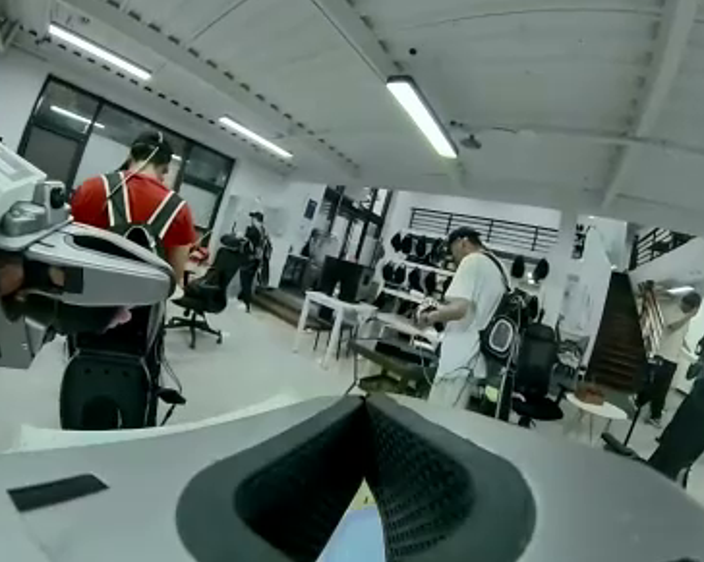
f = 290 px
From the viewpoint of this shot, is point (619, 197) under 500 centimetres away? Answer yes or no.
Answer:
yes
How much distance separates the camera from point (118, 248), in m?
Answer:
0.21 metres
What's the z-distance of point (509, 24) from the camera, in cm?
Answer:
126 centimetres
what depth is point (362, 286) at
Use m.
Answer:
3.52 metres
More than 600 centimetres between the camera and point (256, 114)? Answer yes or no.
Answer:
no
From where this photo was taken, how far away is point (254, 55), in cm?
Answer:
232 centimetres
